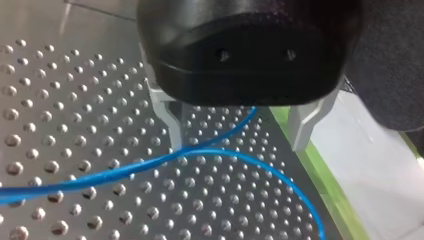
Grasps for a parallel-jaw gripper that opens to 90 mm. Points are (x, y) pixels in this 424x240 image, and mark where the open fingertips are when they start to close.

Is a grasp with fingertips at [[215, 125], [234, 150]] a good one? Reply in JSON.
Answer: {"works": true}

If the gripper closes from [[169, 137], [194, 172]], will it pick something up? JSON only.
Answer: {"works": true}

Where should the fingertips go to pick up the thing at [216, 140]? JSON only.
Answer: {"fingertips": [[214, 132], [226, 149]]}

